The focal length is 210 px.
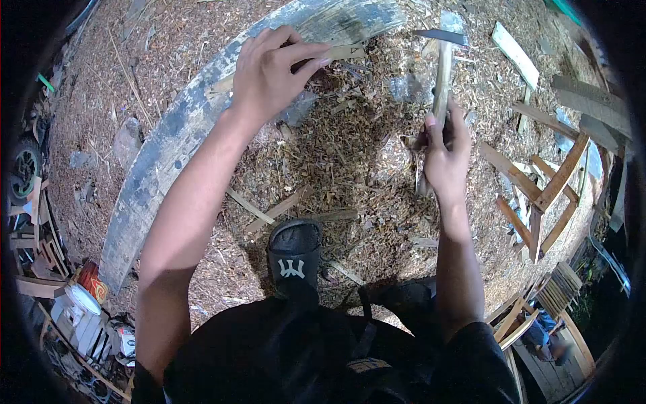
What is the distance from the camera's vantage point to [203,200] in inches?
8.05

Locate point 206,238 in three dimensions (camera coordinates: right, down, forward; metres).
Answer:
(-0.153, 0.038, 0.230)

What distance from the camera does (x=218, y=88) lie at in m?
0.225

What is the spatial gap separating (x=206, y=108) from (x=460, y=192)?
0.378m

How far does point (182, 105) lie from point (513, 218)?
2.568ft

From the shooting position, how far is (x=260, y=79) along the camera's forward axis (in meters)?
0.188

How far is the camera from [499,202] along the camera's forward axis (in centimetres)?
45.8

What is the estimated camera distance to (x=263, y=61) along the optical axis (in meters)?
0.174

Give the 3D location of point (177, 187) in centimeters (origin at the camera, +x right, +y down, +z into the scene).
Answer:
(-16.9, -2.3, 19.0)

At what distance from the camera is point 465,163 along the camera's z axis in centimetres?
22.5

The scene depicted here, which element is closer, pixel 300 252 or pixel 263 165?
pixel 263 165

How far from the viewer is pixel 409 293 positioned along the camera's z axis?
1.632 feet

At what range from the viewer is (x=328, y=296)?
545 mm

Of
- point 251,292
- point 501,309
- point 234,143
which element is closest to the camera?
point 234,143

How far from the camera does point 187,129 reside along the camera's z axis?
25.0 centimetres

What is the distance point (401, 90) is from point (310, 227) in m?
0.321

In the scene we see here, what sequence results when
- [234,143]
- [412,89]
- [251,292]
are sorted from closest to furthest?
[234,143] → [412,89] → [251,292]

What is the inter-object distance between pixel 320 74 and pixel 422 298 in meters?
0.570

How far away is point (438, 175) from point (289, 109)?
25.9 cm

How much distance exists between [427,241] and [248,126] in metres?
0.465

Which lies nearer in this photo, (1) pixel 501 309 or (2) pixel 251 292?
(2) pixel 251 292

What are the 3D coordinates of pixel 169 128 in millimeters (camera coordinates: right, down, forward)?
(-250, -128, 242)

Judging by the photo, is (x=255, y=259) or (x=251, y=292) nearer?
(x=255, y=259)
